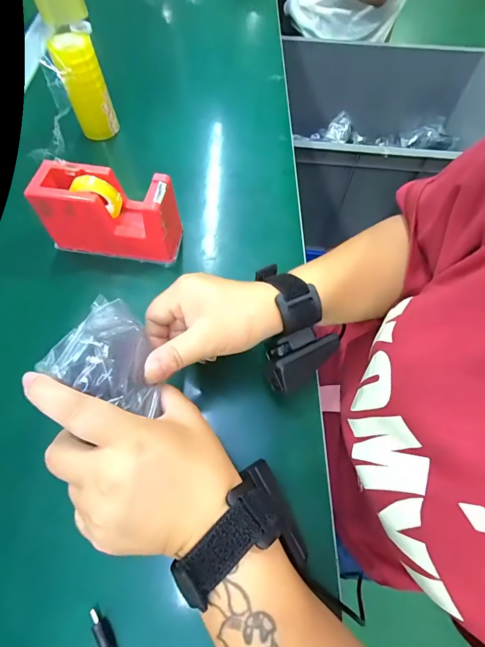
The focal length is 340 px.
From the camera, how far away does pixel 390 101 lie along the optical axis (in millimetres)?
881

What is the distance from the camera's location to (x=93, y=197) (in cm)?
30.9

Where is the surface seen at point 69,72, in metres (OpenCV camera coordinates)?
(-0.195, -0.284, 0.381)

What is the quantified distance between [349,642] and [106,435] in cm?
18.0

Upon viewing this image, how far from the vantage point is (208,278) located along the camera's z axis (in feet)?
0.842

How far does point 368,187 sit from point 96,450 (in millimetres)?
697

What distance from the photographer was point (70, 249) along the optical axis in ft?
1.206

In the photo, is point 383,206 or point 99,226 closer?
point 99,226

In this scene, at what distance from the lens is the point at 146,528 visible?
17.4 centimetres

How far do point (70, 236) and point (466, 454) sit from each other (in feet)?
1.248

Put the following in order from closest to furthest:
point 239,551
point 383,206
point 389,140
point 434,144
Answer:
1. point 239,551
2. point 383,206
3. point 434,144
4. point 389,140

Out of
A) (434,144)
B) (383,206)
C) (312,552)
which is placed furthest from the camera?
(434,144)

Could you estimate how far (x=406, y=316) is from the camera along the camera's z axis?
9.07 inches

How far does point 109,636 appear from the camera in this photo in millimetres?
219

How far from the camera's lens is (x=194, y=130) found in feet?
3.558

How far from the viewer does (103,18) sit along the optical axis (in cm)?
79.2

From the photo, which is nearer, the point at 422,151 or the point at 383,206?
the point at 422,151

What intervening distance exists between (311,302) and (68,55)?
40.1 cm

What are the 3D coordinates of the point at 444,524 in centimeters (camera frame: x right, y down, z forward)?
(11.0, 10.9, 18.3)

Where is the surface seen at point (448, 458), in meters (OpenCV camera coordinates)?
(0.120, 0.079, 0.196)

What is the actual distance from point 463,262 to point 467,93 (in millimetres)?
909

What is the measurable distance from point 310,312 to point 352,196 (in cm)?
55.2

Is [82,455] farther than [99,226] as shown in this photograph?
No
